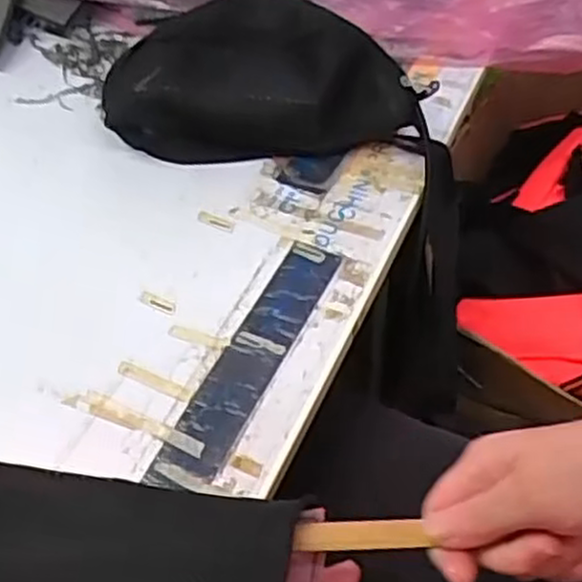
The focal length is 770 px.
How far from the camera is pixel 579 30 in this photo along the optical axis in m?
0.67

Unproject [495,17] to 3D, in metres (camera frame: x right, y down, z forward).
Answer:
(0.182, -0.243, 0.681)

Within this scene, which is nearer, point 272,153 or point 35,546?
point 35,546

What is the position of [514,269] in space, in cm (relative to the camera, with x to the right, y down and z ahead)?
(22.0, -2.2, 74.9)

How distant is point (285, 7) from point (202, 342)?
279mm

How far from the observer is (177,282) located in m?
0.55

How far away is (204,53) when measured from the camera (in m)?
0.59

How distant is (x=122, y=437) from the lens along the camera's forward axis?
1.566 ft

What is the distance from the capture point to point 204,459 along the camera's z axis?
464 millimetres

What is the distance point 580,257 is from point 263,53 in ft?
1.20

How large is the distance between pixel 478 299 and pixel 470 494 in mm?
398

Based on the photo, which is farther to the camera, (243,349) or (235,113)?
(235,113)

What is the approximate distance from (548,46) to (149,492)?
1.680 feet

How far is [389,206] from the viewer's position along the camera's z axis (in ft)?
1.92

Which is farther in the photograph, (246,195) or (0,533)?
(246,195)

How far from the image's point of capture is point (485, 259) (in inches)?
29.87

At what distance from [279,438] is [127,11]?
442 millimetres

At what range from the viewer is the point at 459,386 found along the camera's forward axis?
2.516 ft

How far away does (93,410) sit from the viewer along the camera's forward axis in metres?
0.49

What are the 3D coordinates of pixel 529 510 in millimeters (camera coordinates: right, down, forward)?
(109, 100, 345)

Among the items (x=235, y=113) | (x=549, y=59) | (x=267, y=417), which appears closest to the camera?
(x=267, y=417)

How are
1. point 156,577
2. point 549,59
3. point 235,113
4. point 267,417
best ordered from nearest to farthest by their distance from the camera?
point 156,577
point 267,417
point 235,113
point 549,59

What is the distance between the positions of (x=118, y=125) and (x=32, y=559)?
340mm
